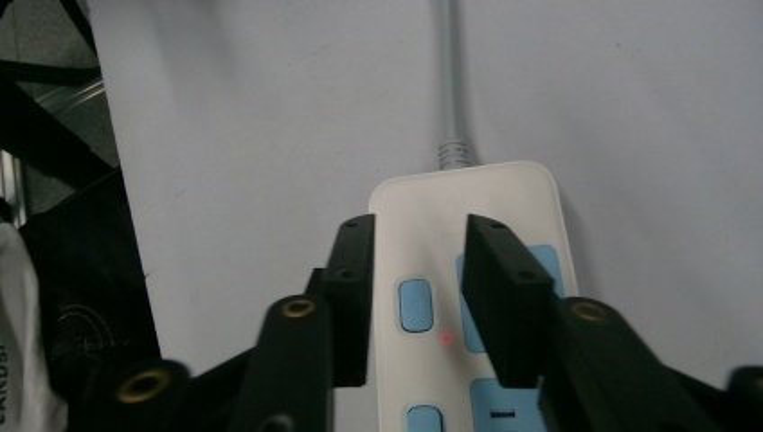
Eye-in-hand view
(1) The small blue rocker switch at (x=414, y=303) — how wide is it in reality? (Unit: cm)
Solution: 1.0 cm
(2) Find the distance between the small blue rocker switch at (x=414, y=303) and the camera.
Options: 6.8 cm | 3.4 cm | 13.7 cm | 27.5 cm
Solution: 13.7 cm
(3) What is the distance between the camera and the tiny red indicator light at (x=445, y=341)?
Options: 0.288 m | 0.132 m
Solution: 0.132 m
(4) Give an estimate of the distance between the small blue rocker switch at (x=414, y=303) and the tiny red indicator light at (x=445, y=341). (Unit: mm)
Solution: 16 mm
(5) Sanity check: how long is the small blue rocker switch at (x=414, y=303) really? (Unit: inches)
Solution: 0.7 in
